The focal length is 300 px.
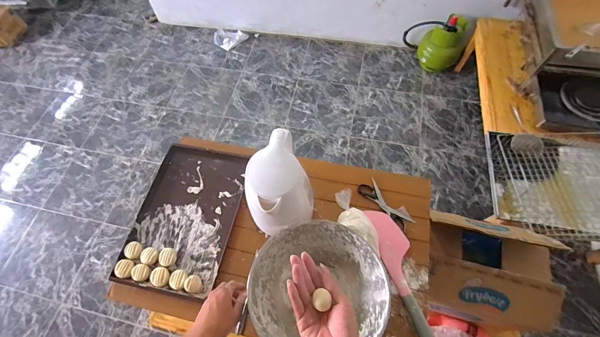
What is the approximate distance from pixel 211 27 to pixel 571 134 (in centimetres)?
221.8

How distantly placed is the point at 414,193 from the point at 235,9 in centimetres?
193.3

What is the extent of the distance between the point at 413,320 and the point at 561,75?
126.2 cm

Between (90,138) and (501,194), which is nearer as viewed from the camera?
(501,194)

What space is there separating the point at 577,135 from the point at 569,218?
15.31 inches

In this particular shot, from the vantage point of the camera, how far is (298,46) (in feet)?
6.68

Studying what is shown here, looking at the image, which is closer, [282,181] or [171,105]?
[282,181]

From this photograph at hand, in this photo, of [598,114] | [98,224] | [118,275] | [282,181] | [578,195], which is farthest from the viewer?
[98,224]

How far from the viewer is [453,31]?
1703mm

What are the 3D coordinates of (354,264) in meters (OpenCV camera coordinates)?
(0.117, 0.205, 0.643)

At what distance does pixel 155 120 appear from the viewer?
1825 millimetres

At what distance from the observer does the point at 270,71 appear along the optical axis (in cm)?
196.8

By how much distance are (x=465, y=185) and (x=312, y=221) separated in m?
1.21

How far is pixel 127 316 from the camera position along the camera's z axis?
1.33 m

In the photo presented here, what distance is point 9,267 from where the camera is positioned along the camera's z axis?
1421 mm

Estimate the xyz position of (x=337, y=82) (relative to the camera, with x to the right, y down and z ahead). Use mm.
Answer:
(238, -550, 1902)

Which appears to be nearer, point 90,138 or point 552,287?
point 552,287

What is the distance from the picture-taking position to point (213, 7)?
2.10 metres

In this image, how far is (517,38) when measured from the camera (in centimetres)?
151.2

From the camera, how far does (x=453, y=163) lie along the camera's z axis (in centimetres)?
161.5

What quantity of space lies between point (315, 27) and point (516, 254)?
176.1 cm

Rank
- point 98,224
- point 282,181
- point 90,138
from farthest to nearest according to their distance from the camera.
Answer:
1. point 90,138
2. point 98,224
3. point 282,181

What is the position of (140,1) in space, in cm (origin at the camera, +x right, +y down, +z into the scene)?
(-127.2, -132.9, 232.5)
